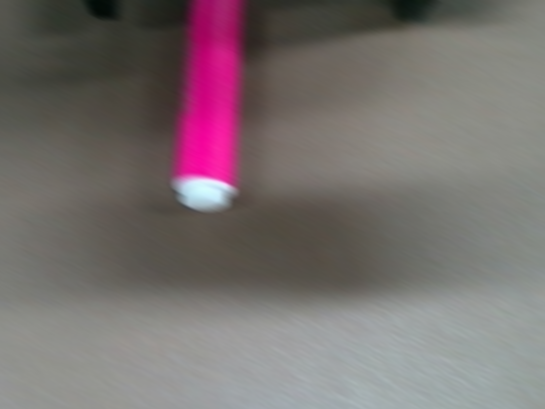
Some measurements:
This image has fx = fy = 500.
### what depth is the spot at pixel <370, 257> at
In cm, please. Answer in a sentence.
In camera coordinates, the spot at pixel <370, 257> has a depth of 12.6 cm.

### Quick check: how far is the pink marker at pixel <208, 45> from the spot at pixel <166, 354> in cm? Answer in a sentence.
The segment joining the pink marker at pixel <208, 45> and the spot at pixel <166, 354> has a length of 8.0 cm.

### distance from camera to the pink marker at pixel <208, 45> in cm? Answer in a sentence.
The pink marker at pixel <208, 45> lies at roughly 12.9 cm from the camera.

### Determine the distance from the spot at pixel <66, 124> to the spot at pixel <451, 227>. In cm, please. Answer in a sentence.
The estimated distance from the spot at pixel <451, 227> to the spot at pixel <66, 124> is 10.8 cm.

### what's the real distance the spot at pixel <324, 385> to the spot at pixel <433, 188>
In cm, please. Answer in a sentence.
The real-world distance between the spot at pixel <324, 385> and the spot at pixel <433, 188> is approximately 5.6 cm.

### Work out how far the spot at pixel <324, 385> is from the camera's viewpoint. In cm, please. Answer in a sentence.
The spot at pixel <324, 385> is at a depth of 11.8 cm.

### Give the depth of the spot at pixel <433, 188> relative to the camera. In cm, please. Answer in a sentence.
Seen from the camera, the spot at pixel <433, 188> lies at a depth of 13.1 cm.

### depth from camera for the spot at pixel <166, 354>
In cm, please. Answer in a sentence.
The camera sees the spot at pixel <166, 354> at a depth of 11.9 cm.

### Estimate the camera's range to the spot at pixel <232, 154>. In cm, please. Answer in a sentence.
From where the picture was taken, the spot at pixel <232, 154> is about 12.5 cm away.

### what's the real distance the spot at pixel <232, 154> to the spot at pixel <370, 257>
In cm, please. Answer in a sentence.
The direct distance between the spot at pixel <232, 154> and the spot at pixel <370, 257> works out to 4.3 cm.

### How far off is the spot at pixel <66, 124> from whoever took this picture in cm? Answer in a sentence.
The range from the camera to the spot at pixel <66, 124> is 13.8 cm.

